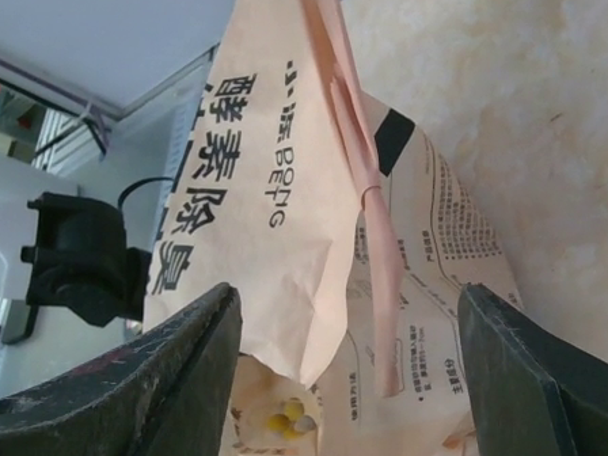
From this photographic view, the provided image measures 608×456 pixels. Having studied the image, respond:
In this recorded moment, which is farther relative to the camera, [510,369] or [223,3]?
[223,3]

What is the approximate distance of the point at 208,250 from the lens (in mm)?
229

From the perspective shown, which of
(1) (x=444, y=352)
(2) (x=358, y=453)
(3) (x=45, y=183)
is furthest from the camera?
(3) (x=45, y=183)

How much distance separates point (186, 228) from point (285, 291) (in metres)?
0.06

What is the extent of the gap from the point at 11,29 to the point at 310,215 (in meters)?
0.65

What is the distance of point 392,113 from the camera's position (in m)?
0.31

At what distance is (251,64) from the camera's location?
26.0 cm

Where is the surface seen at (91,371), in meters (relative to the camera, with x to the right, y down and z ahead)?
(-0.032, 0.022, 0.095)

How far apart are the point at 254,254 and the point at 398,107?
0.27 metres

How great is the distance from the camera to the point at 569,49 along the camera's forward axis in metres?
0.35

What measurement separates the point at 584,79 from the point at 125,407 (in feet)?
1.10

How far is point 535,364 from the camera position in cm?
8.8

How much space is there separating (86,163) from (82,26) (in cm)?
24.0

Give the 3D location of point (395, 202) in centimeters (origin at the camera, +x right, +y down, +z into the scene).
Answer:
(4.7, -1.3, 29.6)

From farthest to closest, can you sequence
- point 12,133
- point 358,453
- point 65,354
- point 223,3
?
point 12,133 → point 65,354 → point 223,3 → point 358,453

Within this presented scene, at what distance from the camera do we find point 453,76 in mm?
412

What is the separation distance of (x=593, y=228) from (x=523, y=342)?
9.29 inches

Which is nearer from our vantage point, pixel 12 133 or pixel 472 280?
pixel 472 280

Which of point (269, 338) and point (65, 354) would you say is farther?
point (65, 354)

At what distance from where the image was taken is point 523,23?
380mm

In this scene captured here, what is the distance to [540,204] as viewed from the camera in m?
0.33

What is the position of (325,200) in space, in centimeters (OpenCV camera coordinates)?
(0.8, -1.0, 20.4)

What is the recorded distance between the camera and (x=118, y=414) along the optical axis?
0.258 feet
